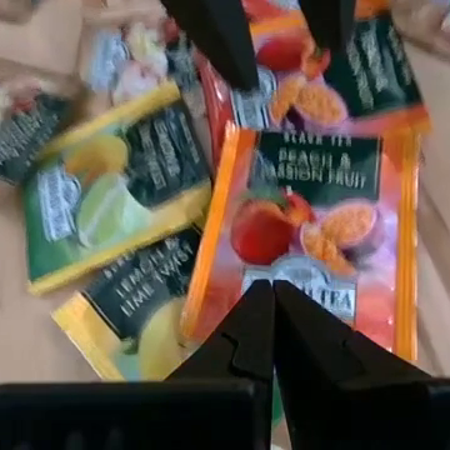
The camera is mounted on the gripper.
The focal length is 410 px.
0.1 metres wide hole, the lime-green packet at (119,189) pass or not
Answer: Yes.
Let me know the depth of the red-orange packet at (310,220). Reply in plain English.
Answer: The range from the camera to the red-orange packet at (310,220) is 0.127 metres.
